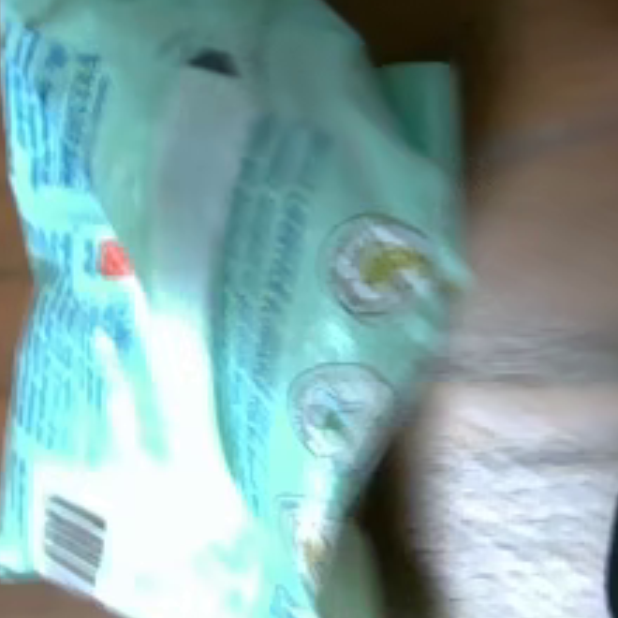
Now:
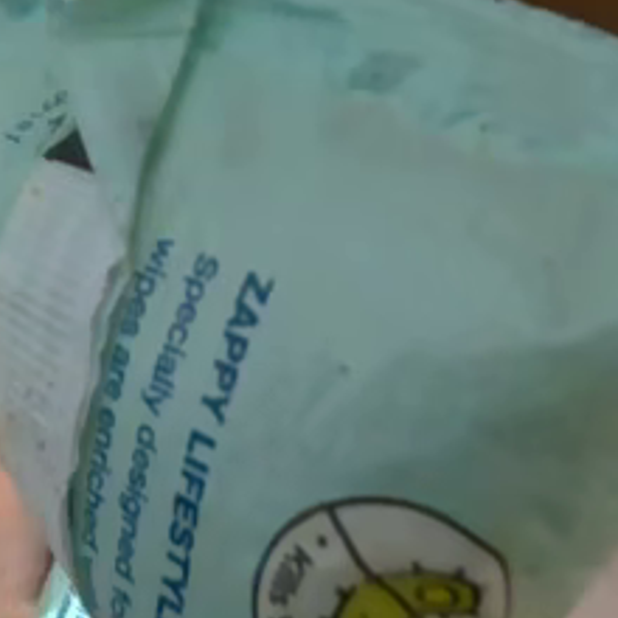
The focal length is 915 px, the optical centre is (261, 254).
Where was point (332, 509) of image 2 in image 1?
moved
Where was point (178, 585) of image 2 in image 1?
moved
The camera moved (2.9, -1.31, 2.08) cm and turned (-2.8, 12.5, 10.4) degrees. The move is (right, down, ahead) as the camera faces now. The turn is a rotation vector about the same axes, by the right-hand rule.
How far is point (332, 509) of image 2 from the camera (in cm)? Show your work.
Match in image 1: it moved, so can't triangulate
Depth by eye ~ 5.6 cm
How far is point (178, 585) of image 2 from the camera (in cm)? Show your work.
Match in image 1: it moved, so can't triangulate
Depth by eye ~ 5.9 cm
